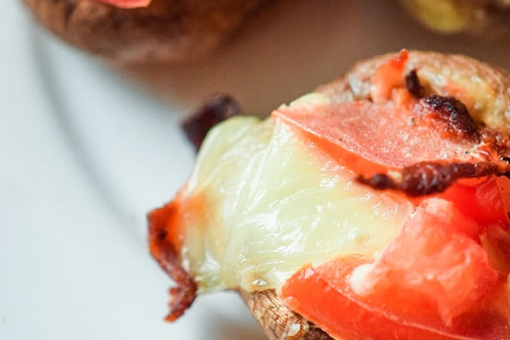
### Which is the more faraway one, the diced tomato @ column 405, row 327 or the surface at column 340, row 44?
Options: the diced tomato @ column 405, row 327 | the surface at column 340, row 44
the surface at column 340, row 44

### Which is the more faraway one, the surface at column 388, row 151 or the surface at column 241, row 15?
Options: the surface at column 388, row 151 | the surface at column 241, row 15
the surface at column 241, row 15

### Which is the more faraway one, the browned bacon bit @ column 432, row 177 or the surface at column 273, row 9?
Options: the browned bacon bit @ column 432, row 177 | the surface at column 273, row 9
the surface at column 273, row 9

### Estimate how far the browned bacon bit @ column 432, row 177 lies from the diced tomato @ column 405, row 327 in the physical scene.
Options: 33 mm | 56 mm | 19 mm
19 mm

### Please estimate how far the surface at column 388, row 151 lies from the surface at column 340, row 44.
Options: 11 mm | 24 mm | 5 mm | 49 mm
49 mm

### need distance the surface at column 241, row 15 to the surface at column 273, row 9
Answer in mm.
6 mm

